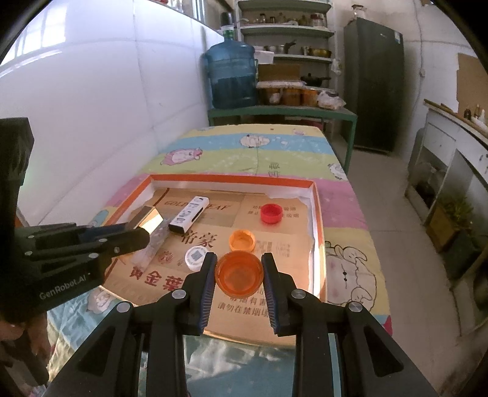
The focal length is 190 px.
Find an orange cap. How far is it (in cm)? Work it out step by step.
Position in the image: (239, 273)
Endpoints: (239, 250), (239, 298)
Apparent span = 298 − 250 = 48 px
Physical span ≈ 3.0 cm
Distance from the camera = focal length × physical span ÷ apparent span = 190 × 3.0 ÷ 48 = 11.9 cm
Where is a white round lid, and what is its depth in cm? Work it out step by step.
Position in the image: (195, 255)
Endpoints: (189, 269), (200, 245)
Apparent span = √((200 − 189)² + (269 − 245)²) = 26 px
Physical span ≈ 3.0 cm
Distance from the camera = focal length × physical span ÷ apparent span = 190 × 3.0 ÷ 26 = 21.9 cm
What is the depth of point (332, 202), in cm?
27.7
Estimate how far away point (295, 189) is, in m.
0.281
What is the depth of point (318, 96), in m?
0.817
